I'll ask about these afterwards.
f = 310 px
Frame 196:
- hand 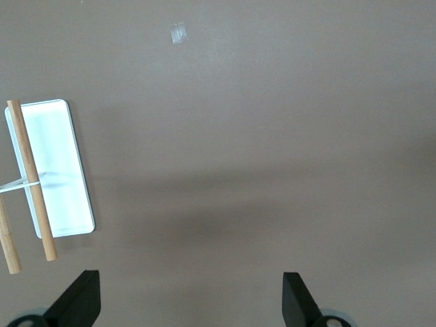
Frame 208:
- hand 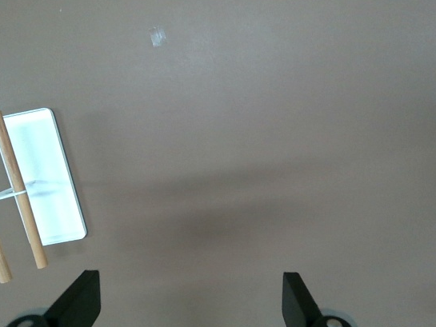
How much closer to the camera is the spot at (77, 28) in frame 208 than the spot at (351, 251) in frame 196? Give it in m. 0.080 meters
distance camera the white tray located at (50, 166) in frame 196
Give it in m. 0.542 meters
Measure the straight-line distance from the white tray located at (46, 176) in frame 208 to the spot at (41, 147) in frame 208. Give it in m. 0.052 meters
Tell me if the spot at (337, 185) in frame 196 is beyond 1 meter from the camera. no
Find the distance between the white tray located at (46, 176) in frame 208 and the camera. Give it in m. 0.547 meters
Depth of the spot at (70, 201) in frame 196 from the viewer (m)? 0.554 meters
